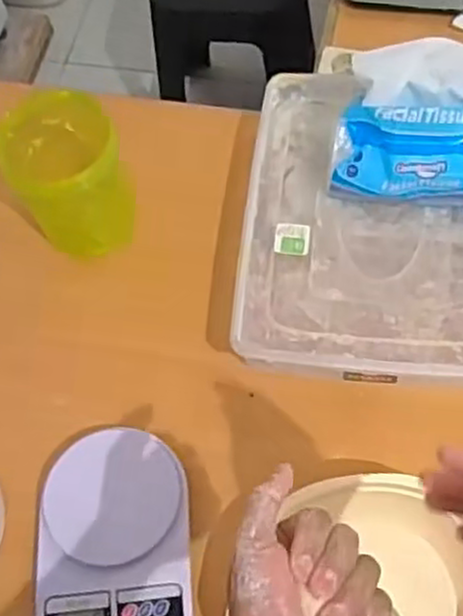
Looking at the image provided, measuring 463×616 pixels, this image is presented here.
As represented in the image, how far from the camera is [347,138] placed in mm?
739

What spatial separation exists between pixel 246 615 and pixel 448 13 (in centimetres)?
83.7

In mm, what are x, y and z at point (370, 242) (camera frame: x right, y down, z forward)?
(143, -67, 755)

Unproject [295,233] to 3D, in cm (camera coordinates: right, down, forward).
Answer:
(6.6, -7.7, 76.5)

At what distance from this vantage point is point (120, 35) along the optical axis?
2043mm

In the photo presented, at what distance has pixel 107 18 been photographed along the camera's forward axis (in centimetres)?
203.9

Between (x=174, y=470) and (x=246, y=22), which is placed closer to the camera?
(x=174, y=470)

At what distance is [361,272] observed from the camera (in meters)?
0.741

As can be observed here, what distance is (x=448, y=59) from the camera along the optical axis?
0.737 meters

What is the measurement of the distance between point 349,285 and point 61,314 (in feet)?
0.999

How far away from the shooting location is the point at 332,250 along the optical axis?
2.470ft

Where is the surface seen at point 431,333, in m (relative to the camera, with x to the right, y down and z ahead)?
(0.195, 0.025, 0.710)

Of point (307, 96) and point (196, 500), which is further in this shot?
point (307, 96)

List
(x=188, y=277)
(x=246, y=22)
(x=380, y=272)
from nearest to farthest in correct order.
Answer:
(x=380, y=272)
(x=188, y=277)
(x=246, y=22)

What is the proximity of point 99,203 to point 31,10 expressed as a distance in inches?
55.64

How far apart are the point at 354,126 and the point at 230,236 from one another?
0.660ft

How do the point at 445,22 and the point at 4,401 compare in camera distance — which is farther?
the point at 445,22

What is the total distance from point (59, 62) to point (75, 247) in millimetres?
1329

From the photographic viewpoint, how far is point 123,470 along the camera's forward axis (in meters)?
0.713

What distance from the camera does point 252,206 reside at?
2.590 feet

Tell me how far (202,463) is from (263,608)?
0.364 metres

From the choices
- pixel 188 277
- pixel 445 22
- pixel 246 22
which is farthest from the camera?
pixel 246 22

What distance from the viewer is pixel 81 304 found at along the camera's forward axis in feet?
2.628
